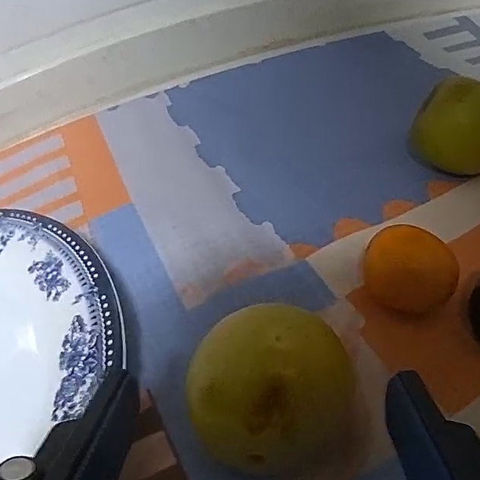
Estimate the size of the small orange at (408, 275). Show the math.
True size: about 3.0 cm
Edges: (398, 311), (423, 229)
Size in the image = sqrt((423 - 398)^2 + (311 - 229)^2) = 86 px
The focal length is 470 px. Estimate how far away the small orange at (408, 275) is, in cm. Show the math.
Depth = focal length * true size / size in the image = 470 * 3.0 / 86 = 16.4 cm
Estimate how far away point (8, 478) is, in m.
0.069
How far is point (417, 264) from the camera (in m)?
0.153
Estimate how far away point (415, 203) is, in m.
0.207
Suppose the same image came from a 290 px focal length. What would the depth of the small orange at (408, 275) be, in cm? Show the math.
Depth = focal length * true size / size in the image = 290 * 3.0 / 86 = 10.1 cm
